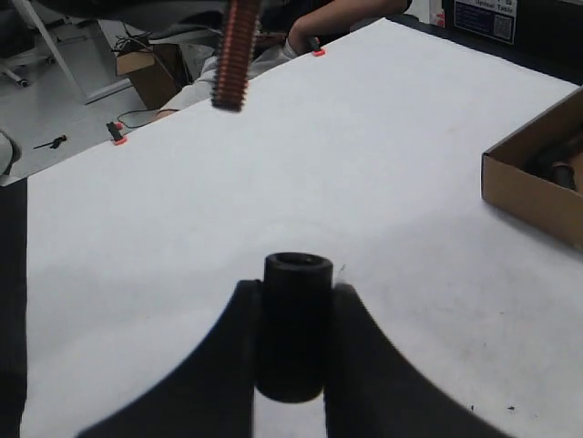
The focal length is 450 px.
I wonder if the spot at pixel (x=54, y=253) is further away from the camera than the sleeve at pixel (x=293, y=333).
yes
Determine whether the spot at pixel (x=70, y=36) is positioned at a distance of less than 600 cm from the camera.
yes
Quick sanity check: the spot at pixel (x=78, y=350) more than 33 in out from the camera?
no
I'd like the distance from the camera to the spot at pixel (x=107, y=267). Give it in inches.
Somewhere near 17.4 in.
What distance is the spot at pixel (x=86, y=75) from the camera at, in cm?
Close to 280.2 cm.
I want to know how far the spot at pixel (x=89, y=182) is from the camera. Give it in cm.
The spot at pixel (x=89, y=182) sits about 57.5 cm away.
